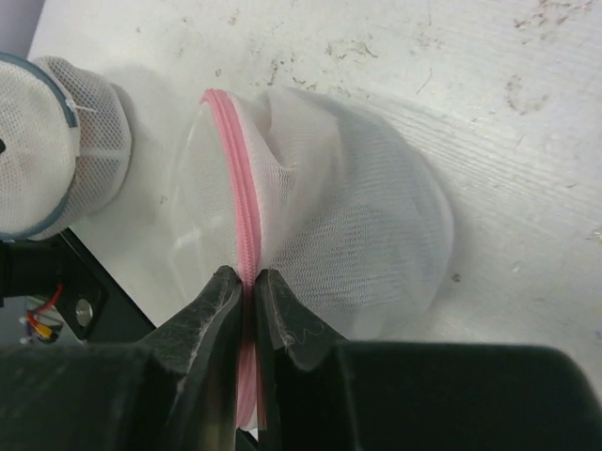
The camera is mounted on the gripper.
With x increasing rightward, is the step dx from the image centre to the laundry bag at (46, 103) positive?
No.
In photo terms, if a rope tied to the laundry bag at (46, 103) is pulled leftwards, does the laundry bag at (46, 103) move away from the centre or toward the centre?
Away from the centre.
